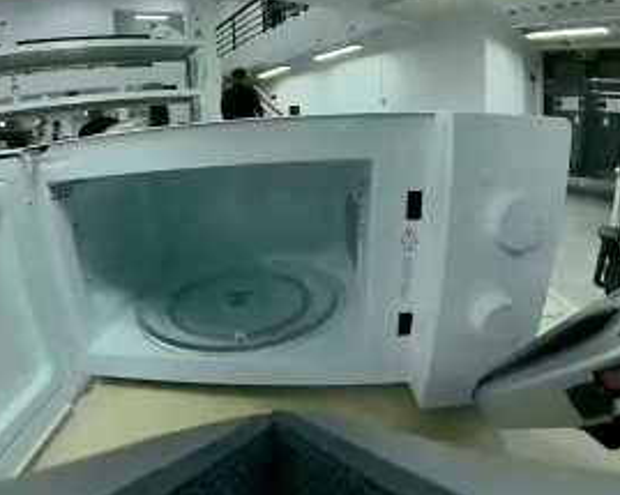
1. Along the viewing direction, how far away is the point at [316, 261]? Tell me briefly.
About 21 in.
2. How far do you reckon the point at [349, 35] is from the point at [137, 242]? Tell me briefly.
Best guess: 228 in.
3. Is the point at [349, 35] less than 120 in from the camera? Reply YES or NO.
NO.
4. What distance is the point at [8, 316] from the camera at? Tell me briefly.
The camera is 9 in from the point at [8, 316].
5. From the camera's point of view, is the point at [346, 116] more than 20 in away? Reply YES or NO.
NO.
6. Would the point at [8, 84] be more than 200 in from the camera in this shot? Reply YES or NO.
NO.
